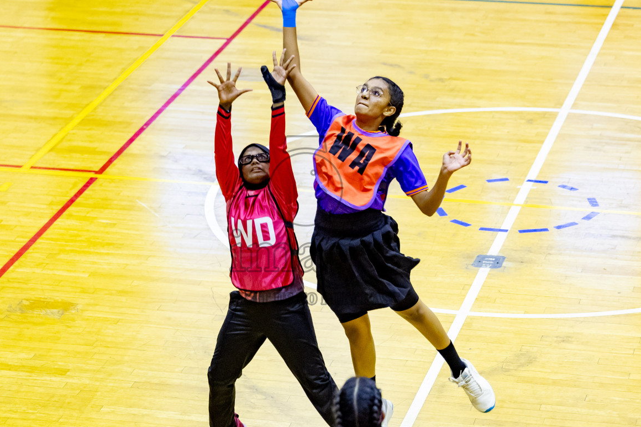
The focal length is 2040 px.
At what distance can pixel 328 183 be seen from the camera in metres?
10.2

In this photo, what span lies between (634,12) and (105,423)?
1470 cm

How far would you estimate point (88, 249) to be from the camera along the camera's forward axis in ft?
52.7

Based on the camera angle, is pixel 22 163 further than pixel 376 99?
Yes

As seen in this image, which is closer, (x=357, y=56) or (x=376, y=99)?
(x=376, y=99)

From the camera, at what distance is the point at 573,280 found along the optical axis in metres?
14.8

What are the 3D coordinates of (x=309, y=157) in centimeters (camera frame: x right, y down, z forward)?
(-11, -53, 1935)

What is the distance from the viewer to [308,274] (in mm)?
15428

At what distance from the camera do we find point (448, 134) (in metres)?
19.4

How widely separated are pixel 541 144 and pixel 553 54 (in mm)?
4266

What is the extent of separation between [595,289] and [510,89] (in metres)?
7.05

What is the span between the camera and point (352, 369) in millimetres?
13005

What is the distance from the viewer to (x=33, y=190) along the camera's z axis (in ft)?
58.9

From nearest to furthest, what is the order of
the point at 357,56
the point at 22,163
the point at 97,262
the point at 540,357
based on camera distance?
the point at 540,357 → the point at 97,262 → the point at 22,163 → the point at 357,56

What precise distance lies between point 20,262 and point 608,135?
6.17 metres

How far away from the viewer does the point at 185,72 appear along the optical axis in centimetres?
2270

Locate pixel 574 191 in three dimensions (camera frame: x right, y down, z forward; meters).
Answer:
(2.15, -0.19, 17.32)

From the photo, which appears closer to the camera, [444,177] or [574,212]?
[444,177]

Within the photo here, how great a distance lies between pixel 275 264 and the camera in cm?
1013

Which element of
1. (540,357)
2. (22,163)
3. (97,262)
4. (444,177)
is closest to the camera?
(444,177)

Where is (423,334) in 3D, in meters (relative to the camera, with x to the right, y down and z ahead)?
(0.55, 0.64, 10.89)

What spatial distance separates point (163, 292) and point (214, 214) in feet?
7.69

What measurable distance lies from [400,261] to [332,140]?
0.73 metres
